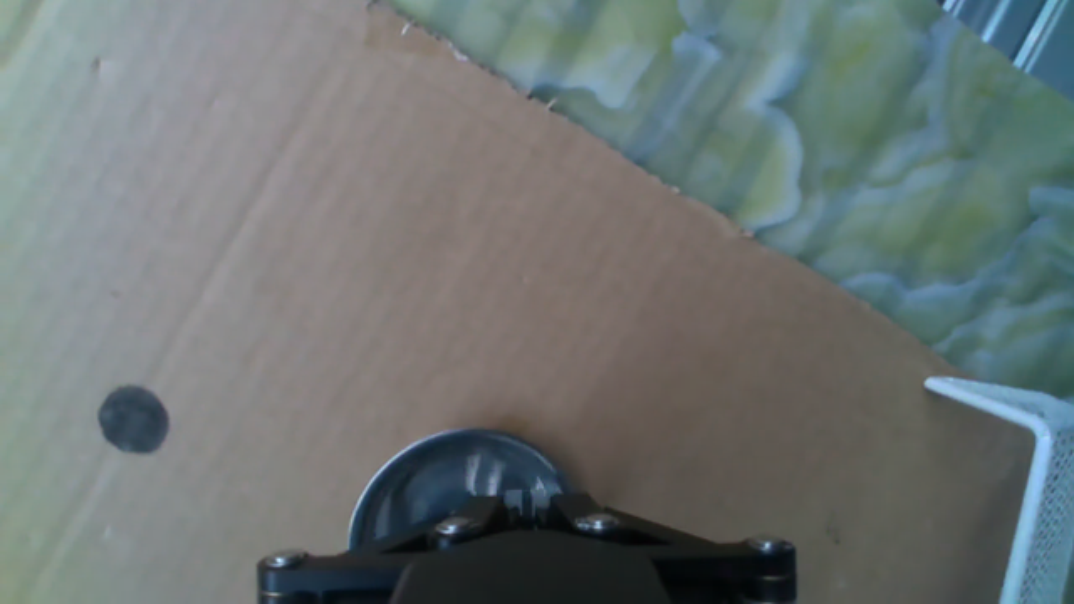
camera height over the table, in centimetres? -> Approx. 25.0 cm.
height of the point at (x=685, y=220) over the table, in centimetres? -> Approx. 0.0 cm.
